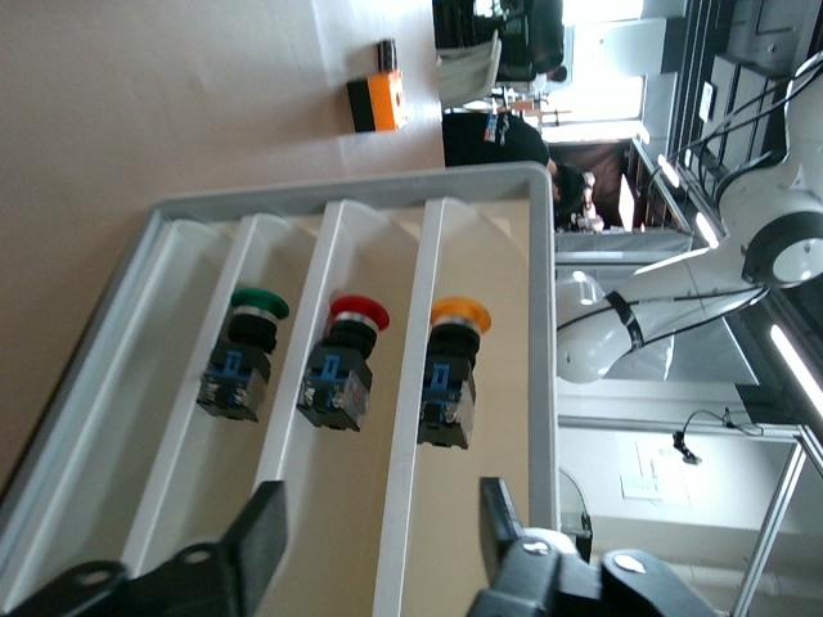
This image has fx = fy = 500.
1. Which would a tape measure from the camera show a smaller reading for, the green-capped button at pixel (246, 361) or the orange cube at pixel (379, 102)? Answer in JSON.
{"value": "the green-capped button"}
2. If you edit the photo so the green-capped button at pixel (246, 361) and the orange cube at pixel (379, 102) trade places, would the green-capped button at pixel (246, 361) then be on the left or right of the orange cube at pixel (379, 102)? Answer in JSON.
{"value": "right"}
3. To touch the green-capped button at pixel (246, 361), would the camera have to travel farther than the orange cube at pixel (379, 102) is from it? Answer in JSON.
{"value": "no"}
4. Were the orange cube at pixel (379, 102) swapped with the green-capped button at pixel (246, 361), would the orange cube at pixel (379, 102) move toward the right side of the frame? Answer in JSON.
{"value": "no"}
